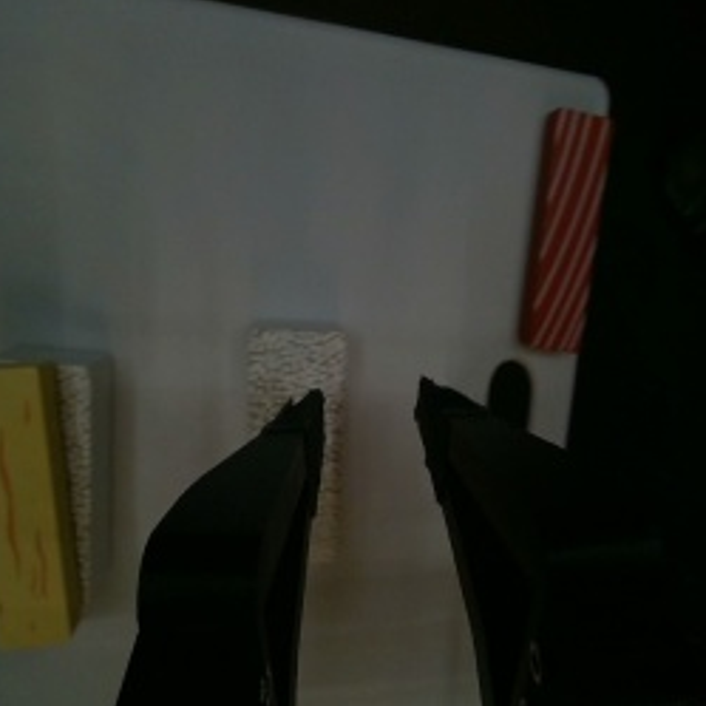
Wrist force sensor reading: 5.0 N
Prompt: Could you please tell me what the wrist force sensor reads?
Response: 5.0 N

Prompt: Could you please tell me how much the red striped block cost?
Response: Sorry, the photo can't show that.

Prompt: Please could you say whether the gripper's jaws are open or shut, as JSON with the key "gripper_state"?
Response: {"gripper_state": "open"}

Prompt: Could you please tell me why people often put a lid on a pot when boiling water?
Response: A lid keeps heat in, so the water boils sooner.

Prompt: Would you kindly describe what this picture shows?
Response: A dimly lit view past two dark gripper fingers shows a pale board holding white textured blocks, a yellow block with orange-brown markings and a red block with pale stripes.

Prompt: Report the point-to-point distance between the point at pixel (270, 163) and the point at pixel (568, 228). Answer in millimeters.
Response: approximately 138 mm

